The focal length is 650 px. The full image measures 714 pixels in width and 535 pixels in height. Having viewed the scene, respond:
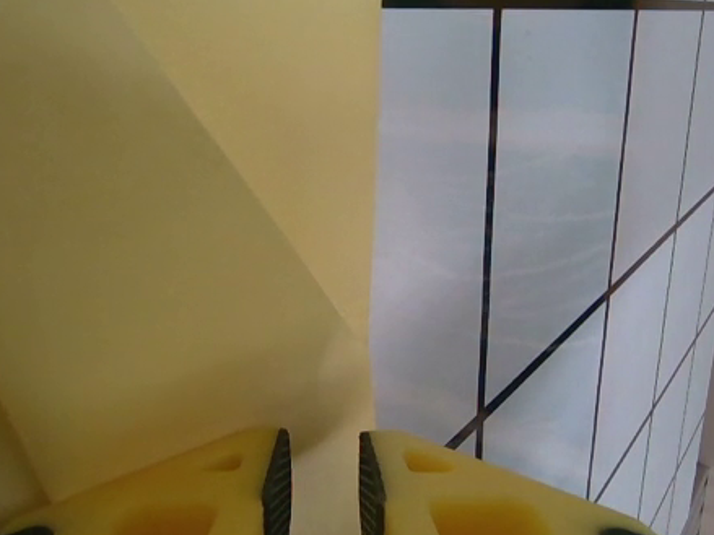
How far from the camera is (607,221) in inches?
8.82

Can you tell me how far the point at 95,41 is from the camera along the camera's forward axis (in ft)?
0.201

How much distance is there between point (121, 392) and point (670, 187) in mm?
279

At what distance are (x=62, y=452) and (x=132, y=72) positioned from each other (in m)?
0.041

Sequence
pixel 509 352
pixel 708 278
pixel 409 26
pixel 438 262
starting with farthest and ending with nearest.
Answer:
pixel 708 278
pixel 509 352
pixel 438 262
pixel 409 26

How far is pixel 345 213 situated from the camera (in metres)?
0.100

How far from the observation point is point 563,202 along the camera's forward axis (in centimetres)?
18.6

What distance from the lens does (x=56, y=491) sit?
6.9 cm

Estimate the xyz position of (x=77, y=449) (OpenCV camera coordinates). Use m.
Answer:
(-0.031, 0.020, 0.069)

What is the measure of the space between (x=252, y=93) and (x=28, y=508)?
54 mm

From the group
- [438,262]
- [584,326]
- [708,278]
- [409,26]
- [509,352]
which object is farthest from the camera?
[708,278]

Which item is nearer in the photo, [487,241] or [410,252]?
[410,252]

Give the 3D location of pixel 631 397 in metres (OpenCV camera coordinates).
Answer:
(0.125, 0.059, 0.305)

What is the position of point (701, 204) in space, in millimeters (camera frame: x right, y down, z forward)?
(187, -35, 359)

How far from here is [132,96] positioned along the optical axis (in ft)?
0.215

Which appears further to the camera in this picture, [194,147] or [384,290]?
[384,290]

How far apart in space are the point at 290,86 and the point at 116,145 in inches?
1.10

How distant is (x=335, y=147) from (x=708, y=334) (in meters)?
0.448

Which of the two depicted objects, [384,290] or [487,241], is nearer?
[384,290]

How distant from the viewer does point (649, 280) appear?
289 millimetres

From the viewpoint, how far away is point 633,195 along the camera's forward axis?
0.244 metres

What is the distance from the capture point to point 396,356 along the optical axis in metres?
0.128

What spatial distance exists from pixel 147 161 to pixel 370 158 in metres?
0.042
